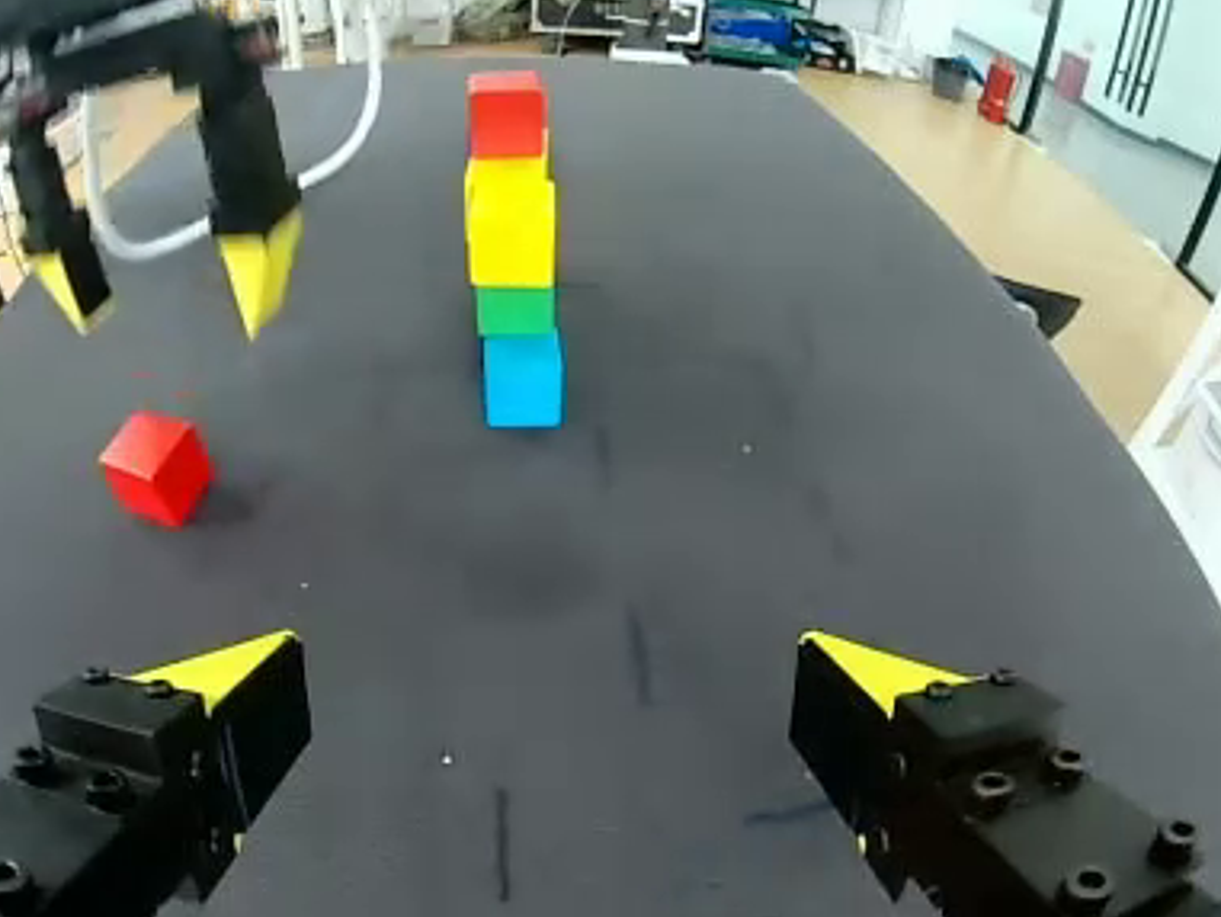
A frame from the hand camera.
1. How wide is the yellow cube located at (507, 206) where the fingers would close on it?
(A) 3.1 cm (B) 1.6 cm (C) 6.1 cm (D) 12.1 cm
A
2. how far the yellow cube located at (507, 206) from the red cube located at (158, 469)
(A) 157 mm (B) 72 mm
A
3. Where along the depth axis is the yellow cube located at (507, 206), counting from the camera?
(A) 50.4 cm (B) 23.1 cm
B
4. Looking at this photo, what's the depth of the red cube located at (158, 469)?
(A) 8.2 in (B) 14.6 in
A
